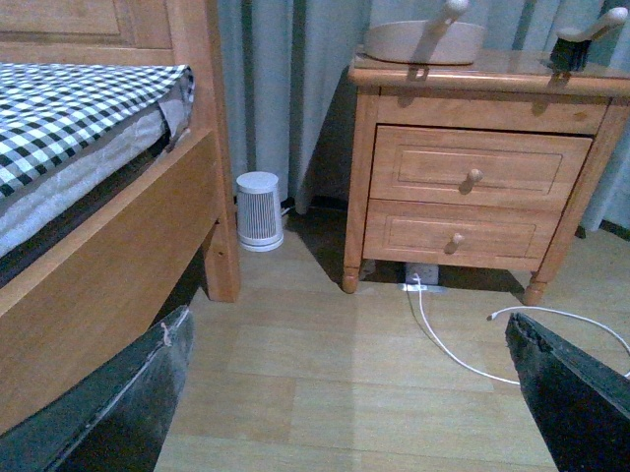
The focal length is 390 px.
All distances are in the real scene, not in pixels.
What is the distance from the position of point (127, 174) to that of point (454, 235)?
622 millimetres

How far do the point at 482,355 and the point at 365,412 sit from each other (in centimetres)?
27.1

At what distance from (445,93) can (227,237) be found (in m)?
0.481

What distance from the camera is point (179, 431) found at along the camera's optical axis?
623 mm

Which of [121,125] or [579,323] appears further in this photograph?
[579,323]

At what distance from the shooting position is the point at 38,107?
0.382 metres

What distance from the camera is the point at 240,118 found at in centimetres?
106.5

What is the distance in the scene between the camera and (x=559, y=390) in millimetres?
80

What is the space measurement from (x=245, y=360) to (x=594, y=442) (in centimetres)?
73.1

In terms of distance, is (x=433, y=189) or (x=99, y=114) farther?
(x=433, y=189)

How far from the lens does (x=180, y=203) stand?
537mm

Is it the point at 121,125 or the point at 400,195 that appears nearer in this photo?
the point at 121,125

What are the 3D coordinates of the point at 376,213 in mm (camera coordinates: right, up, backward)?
(128, 56, -813)

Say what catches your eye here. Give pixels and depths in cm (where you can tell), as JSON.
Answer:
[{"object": "pink dustpan", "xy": [426, 41], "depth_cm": 64.2}, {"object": "small white heater", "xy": [259, 210], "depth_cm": 97.8}, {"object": "checked mattress", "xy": [69, 108], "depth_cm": 37.9}, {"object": "pink-handled brush", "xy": [584, 41], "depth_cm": 63.4}, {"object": "white cable", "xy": [439, 342]}]

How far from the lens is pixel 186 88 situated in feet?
1.940

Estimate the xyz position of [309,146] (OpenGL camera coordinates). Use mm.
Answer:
(-14, 259, -1071)

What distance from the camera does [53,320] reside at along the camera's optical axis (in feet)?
0.990

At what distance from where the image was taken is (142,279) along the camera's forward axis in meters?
0.440
